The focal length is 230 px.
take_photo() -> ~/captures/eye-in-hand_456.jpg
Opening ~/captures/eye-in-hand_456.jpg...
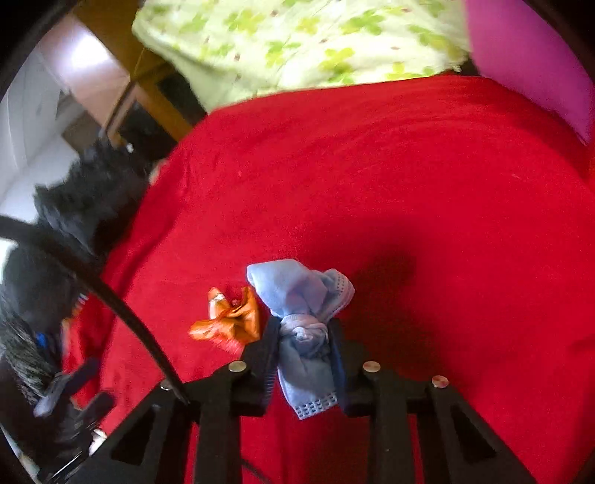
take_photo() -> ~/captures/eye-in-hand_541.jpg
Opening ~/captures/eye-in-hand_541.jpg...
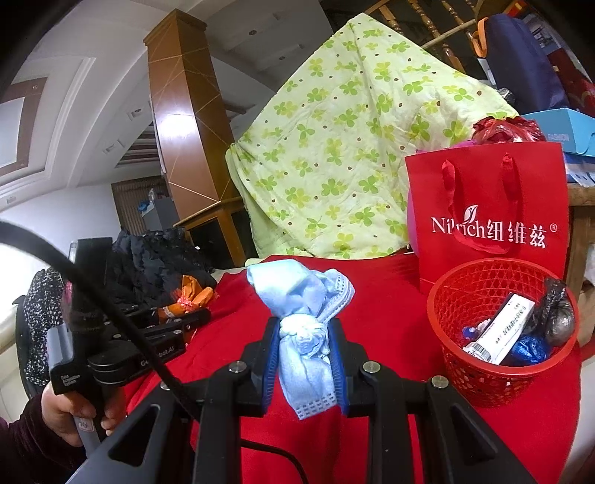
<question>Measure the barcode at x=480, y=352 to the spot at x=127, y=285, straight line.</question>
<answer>Close to 43.7 inches.</answer>
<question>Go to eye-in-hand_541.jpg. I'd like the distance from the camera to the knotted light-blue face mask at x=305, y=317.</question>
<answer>4.3 inches, roughly.</answer>
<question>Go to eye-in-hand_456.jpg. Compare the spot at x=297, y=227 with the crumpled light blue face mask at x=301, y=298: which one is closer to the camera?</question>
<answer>the crumpled light blue face mask at x=301, y=298</answer>
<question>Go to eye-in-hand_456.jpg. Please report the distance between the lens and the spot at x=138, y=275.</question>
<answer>Roughly 15.0 inches.</answer>
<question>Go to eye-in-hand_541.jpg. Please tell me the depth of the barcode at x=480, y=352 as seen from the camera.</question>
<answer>Close to 6.9 inches.</answer>
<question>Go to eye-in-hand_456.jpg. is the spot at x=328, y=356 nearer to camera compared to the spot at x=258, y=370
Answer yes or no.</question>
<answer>no</answer>
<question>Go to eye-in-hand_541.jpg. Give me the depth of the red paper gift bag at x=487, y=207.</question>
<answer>The red paper gift bag at x=487, y=207 sits about 11.5 inches away.</answer>
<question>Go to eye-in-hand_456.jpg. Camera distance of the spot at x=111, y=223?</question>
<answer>16.5 inches.</answer>
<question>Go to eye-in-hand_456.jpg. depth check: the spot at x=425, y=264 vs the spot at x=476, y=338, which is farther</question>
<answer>The spot at x=425, y=264 is the farther one.</answer>
